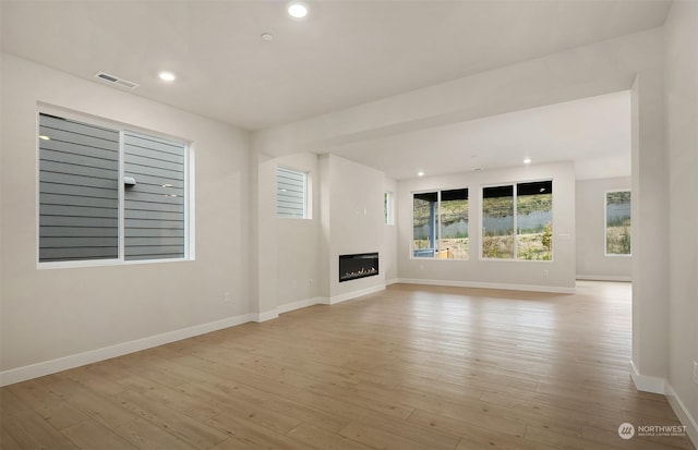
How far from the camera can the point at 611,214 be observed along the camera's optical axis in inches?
386

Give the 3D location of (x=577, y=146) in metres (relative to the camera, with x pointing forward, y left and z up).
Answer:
(6.48, -4.23, 1.45)

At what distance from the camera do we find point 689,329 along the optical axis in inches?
89.0

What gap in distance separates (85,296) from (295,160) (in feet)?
12.4

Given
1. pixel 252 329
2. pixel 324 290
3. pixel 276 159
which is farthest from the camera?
pixel 324 290

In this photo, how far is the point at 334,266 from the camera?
6875 millimetres

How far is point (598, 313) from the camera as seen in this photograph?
575 centimetres

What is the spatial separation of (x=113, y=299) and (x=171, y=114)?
7.53 feet

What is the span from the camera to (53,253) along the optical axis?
3490 millimetres

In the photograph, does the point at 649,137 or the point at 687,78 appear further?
the point at 649,137

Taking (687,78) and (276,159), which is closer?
(687,78)

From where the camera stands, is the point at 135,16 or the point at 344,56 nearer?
the point at 135,16

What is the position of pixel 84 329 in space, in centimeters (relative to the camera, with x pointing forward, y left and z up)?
(354, 268, -106)

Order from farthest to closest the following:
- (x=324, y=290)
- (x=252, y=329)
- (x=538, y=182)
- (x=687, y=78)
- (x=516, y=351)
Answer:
(x=538, y=182) > (x=324, y=290) > (x=252, y=329) > (x=516, y=351) > (x=687, y=78)

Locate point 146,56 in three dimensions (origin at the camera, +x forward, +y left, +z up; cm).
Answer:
(317, 183, 153)

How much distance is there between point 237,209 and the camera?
5203 mm

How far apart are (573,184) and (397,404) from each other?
7.37m

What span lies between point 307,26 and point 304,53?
405mm

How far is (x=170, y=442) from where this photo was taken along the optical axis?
215 cm

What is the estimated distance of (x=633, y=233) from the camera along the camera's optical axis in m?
2.98

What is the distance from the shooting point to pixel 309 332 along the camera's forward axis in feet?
15.2

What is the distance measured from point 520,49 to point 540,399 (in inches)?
114

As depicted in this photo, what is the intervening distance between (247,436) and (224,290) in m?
3.02
